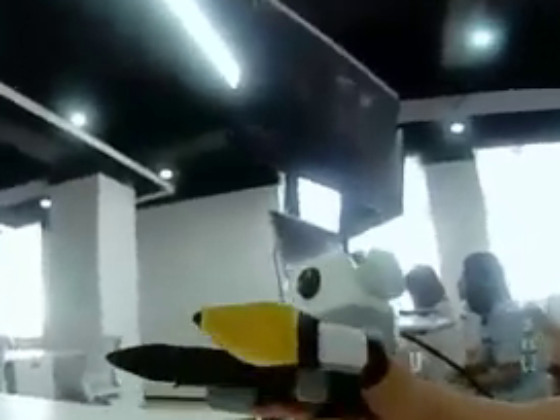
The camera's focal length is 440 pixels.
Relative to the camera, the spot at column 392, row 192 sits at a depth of 1.3 m.
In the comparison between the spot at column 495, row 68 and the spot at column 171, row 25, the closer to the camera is the spot at column 171, row 25.
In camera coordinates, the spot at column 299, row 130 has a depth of 1.0 m.
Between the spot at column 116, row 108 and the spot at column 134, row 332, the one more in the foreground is the spot at column 116, row 108.
